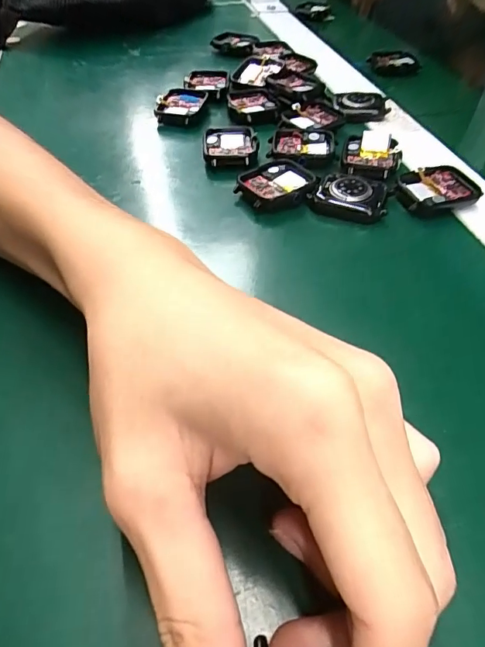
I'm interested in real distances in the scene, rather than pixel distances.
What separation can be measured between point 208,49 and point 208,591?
497mm

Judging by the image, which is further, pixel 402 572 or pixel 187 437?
pixel 187 437

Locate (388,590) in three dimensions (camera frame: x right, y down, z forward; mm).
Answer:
(31, 57, 95)

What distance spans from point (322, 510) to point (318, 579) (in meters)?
0.052

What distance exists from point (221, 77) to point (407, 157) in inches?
7.29

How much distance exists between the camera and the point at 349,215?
0.266m

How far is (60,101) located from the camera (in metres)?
0.410

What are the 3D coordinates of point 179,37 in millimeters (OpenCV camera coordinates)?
(-72, -323, 509)

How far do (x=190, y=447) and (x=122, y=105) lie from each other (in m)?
0.358

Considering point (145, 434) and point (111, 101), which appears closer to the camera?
point (145, 434)

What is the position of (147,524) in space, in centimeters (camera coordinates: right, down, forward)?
(-2.3, 4.9, 11.1)

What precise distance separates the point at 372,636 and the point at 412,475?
0.038m

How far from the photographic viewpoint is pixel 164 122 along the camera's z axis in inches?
14.04

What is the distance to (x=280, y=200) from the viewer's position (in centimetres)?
27.0

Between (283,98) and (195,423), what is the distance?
31.8cm

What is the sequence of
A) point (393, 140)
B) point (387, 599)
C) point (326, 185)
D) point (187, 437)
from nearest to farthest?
point (387, 599)
point (187, 437)
point (326, 185)
point (393, 140)

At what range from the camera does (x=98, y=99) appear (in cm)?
39.9

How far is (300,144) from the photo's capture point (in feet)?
1.046

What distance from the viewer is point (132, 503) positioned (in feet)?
0.370

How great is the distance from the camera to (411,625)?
9.6cm

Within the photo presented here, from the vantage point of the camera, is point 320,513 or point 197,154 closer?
point 320,513

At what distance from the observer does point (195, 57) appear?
0.466 m

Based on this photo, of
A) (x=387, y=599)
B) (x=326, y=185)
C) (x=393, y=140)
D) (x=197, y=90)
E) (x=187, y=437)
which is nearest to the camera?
(x=387, y=599)
